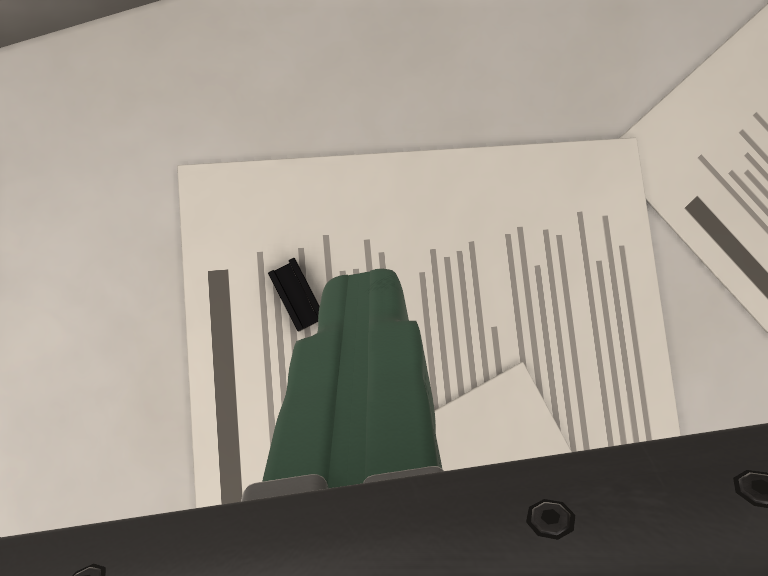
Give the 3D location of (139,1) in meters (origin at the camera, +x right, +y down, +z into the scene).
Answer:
(-0.281, -0.330, 0.638)

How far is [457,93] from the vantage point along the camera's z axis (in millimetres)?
514

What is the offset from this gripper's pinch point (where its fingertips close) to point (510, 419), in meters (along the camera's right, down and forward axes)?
(0.113, 0.108, 0.322)

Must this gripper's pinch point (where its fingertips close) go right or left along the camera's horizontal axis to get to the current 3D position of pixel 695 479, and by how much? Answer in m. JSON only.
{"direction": "right", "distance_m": 0.037}

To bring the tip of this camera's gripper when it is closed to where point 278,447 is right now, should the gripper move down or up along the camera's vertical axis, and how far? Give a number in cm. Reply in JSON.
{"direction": "down", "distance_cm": 2.2}

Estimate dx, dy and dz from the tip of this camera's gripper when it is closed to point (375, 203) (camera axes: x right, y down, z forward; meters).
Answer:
(-0.003, -0.079, 0.338)

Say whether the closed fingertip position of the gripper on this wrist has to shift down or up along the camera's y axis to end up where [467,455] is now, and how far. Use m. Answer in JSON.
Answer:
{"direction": "down", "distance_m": 0.137}

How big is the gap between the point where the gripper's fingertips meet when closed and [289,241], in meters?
0.34

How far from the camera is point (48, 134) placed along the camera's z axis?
47.6 cm

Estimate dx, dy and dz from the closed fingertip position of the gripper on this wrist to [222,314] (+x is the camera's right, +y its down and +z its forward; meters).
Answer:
(-0.132, 0.018, 0.316)

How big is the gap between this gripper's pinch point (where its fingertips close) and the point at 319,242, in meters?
0.34

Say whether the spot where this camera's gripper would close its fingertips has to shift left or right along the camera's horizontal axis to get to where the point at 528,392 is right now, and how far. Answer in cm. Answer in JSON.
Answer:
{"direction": "right", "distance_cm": 12.9}

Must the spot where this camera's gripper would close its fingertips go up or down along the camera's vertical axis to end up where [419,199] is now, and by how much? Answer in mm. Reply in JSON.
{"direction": "up", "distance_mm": 83}

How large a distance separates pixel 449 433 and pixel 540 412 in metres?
0.08

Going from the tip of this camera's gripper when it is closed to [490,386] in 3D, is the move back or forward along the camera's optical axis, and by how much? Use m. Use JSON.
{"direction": "forward", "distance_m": 0.324}

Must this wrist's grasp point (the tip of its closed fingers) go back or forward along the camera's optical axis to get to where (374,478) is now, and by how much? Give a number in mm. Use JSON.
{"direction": "back", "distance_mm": 72}

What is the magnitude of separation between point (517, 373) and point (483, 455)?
75mm

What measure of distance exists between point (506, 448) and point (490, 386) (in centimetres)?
5.4

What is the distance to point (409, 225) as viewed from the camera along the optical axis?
0.49m

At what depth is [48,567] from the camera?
0.207 feet
